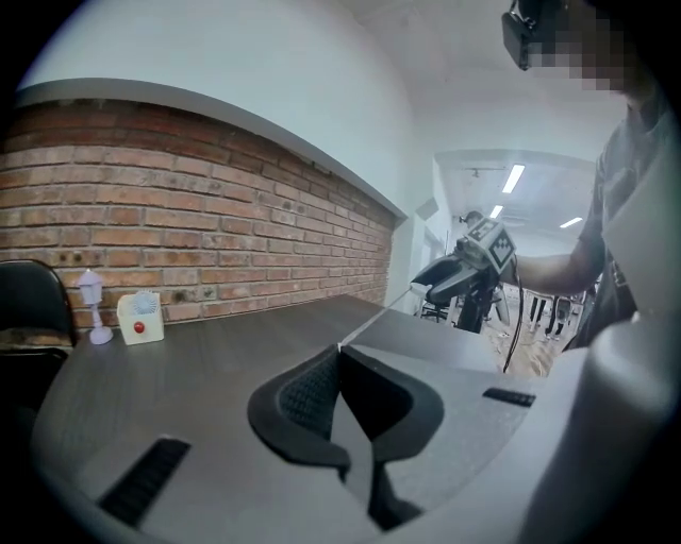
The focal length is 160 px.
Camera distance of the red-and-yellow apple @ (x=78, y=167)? No red-and-yellow apple in this image.
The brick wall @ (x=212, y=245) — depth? Approx. 454 millimetres.
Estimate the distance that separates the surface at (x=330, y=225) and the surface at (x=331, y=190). Approx. 195 millimetres.
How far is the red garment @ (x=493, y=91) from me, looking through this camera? No red garment visible.
